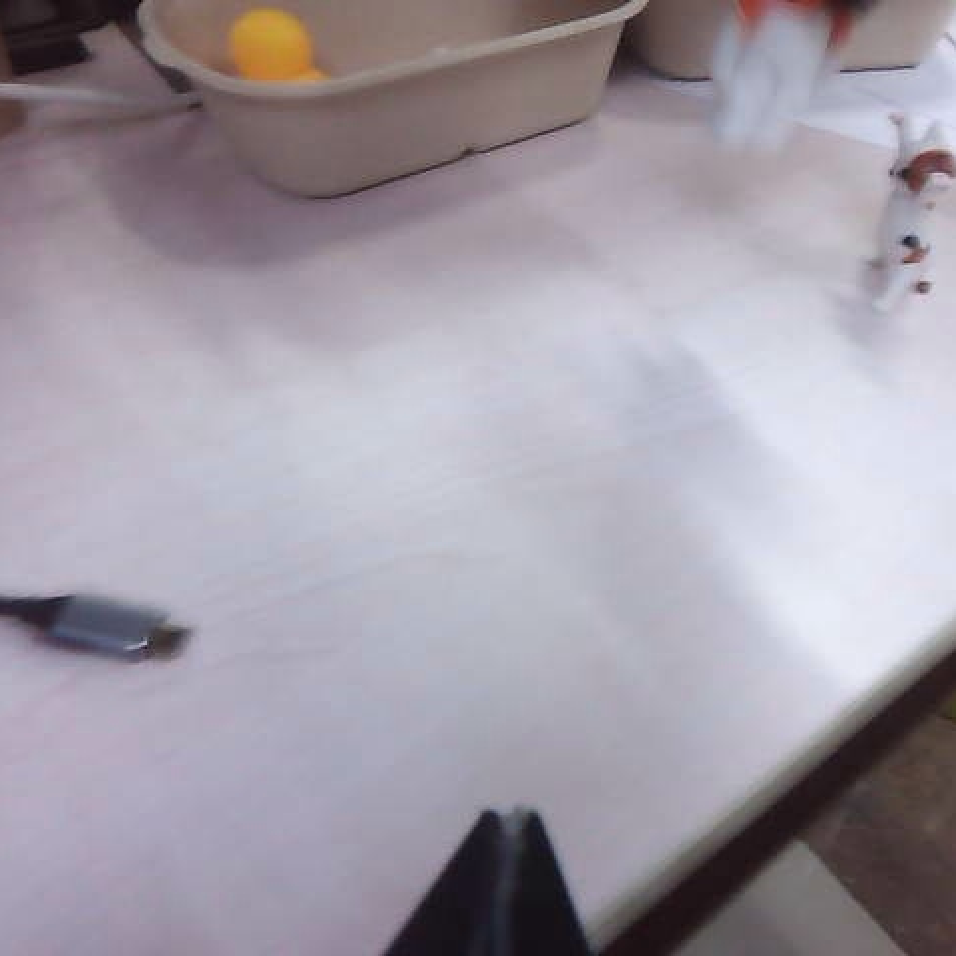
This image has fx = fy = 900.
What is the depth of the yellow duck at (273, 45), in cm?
31.4
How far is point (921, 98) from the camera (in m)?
0.42
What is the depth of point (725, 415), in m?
0.27
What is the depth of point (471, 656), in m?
0.21
